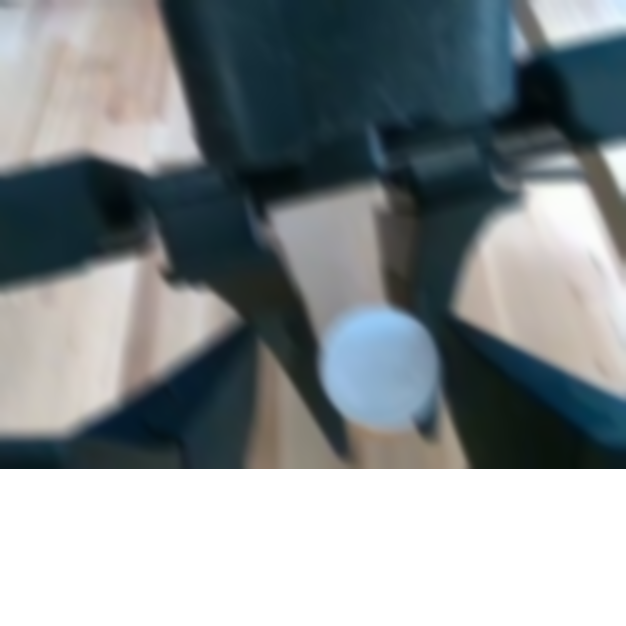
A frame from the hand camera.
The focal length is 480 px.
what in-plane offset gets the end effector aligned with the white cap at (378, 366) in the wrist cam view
Go 4 mm right and 2 mm down.
